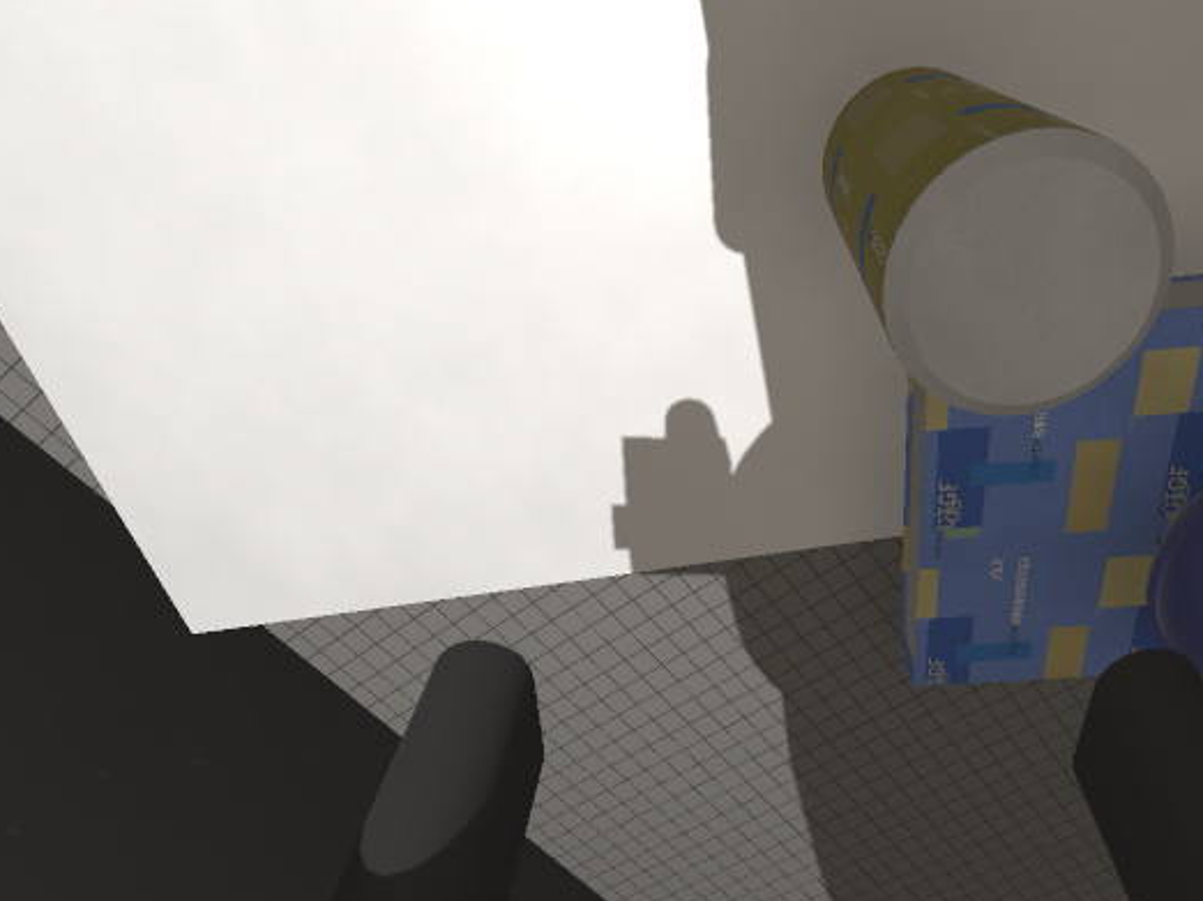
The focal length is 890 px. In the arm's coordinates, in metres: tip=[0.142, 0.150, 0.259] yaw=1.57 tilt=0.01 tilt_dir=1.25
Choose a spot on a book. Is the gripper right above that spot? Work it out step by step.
Book: pixel (1160, 432)
Spot straight below the gripper: (758, 252)
Gap right in the picture ≈ 0.130 m
Gap up in the picture ≈ -0.048 m
Picture right, in the arm's axes = (cos(yaw), sin(yaw)) = (cos(1.57), sin(1.57)) = (0.001, 1.000)
Picture up, in the arm's axes = (-sin(yaw), cos(yaw)) = (-1.000, 0.001)
Move = gap right * picture right + gap up * picture up = 0.130 * (0.001, 1.000) + (-0.048) * (-1.000, 0.001) = (0.048, 0.130) m
New position = tip + move = (0.142, 0.150) + (0.048, 0.130) = (0.190, 0.280) m
Length of the move = sqrt(0.048^2 + 0.130^2) = 0.139 m
Lined up (within 0.02 m)? 0.139 >= 0.02, so no
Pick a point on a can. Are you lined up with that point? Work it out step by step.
Can: pixel (996, 240)
Spot straight below the gripper: (758, 252)
Gap right in the picture ≈ 0.037 m
Gap up in the picture ≈ 0.036 m
Picture right, in the arm's axes = (cos(yaw), sin(yaw)) = (cos(1.57), sin(1.57)) = (0.001, 1.000)
Picture up, in the arm's axes = (-sin(yaw), cos(yaw)) = (-1.000, 0.001)
Move = gap right * picture right + gap up * picture up = 0.037 * (0.001, 1.000) + 0.036 * (-1.000, 0.001) = (-0.036, 0.037) m
New position = tip + move = (0.142, 0.150) + (-0.036, 0.037) = (0.106, 0.187) m
Length of the move = sqrt((-0.036)^2 + 0.037^2) = 0.052 m
Lined up (within 0.02 m)? 0.052 >= 0.02, so no
